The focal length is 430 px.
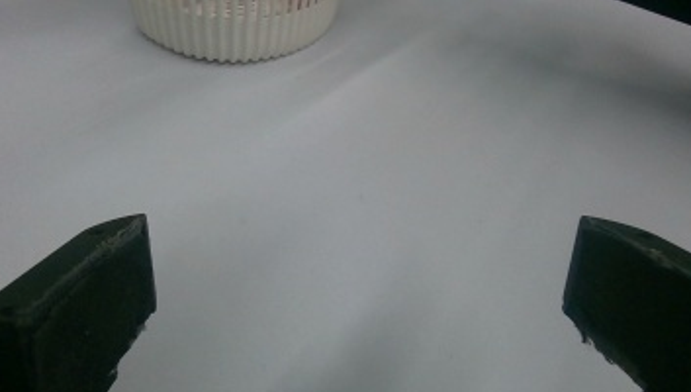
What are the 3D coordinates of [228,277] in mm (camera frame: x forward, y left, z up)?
(170, 48, -33)

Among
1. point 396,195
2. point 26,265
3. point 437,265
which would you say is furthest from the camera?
point 396,195

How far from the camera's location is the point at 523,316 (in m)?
0.185

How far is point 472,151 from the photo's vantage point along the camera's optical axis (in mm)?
255

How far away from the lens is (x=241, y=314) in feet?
0.526

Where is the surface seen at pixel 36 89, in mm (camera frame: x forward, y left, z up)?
(222, 169, 58)

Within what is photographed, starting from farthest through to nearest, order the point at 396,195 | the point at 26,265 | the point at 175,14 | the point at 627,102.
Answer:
the point at 627,102
the point at 175,14
the point at 396,195
the point at 26,265

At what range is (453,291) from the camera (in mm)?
187

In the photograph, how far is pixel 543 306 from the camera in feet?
0.625

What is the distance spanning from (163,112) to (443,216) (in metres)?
0.159

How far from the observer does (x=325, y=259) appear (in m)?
0.185

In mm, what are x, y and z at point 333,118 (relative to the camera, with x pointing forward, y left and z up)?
(252, 7, 46)

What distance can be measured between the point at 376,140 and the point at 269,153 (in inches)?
2.50

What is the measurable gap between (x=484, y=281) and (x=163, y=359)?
13.6 cm

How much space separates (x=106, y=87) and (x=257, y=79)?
87 mm

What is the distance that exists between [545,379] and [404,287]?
63 mm

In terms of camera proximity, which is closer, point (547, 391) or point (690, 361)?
point (690, 361)

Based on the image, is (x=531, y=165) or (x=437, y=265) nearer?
(x=437, y=265)

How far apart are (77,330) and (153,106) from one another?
0.630 feet

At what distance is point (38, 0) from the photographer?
279mm

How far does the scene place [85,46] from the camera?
0.837 feet

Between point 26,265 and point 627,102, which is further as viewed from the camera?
point 627,102

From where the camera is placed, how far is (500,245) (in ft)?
0.688
